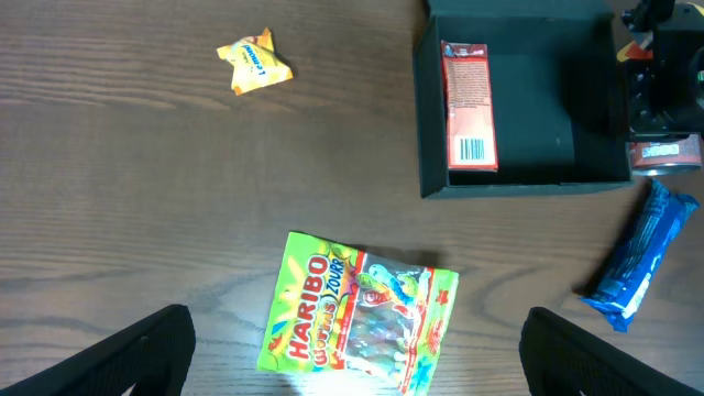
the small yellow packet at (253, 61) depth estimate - 15 inches.
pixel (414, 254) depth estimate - 16 inches.
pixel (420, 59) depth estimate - 16 inches.
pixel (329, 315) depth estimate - 14 inches.
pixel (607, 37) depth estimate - 15 inches.
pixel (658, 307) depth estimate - 17 inches.
